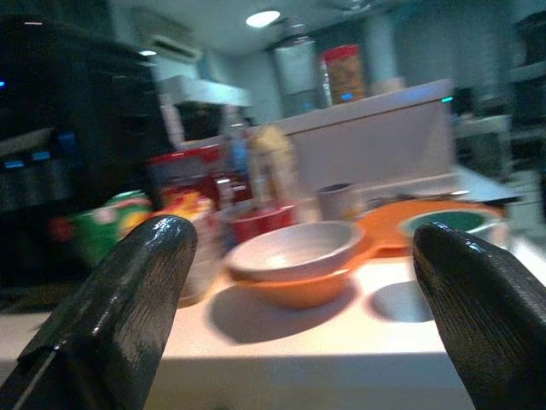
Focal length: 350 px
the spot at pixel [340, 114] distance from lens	80.8 centimetres
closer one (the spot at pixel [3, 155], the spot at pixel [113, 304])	The spot at pixel [113, 304]
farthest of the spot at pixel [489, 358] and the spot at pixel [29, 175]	The spot at pixel [29, 175]
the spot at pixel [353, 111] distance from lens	80.1 centimetres
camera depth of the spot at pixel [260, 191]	71.1 centimetres
